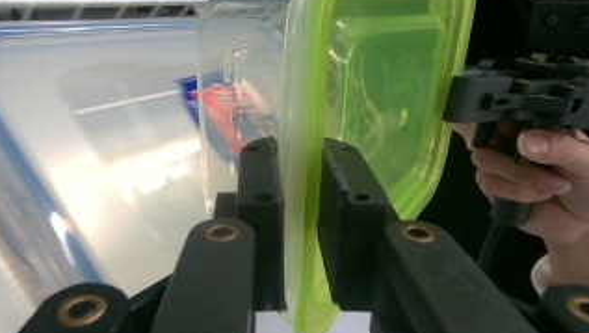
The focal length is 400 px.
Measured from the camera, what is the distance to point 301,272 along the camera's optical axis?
110 millimetres

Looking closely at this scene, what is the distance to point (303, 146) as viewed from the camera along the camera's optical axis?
10.3 cm

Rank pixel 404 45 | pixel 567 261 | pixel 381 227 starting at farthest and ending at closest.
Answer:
pixel 567 261 → pixel 404 45 → pixel 381 227

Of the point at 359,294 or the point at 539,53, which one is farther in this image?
the point at 539,53

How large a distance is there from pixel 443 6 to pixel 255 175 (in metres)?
0.149

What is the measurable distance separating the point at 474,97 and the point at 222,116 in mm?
127

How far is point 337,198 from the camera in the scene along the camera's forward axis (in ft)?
0.295

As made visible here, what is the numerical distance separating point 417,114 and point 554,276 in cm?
20.7

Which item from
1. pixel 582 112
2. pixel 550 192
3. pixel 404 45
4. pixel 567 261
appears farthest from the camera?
pixel 567 261

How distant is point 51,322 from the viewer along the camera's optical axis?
54mm

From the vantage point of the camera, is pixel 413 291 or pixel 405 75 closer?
pixel 413 291

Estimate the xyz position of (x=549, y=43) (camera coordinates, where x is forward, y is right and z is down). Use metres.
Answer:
(0.264, 0.159, -0.076)

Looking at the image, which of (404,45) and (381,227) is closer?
(381,227)

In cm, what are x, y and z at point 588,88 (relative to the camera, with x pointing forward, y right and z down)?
(21.7, 15.0, -4.0)

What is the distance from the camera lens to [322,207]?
0.101m

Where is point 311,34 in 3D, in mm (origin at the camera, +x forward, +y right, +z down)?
(98, 4, -31)

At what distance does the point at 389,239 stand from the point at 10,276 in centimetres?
16.2

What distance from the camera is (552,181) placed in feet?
0.828

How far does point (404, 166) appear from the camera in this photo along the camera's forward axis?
8.08 inches

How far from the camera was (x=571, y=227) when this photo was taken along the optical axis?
0.917ft

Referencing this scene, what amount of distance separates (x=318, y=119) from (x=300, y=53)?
17 mm

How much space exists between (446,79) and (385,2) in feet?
0.190

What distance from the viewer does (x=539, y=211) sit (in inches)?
10.92
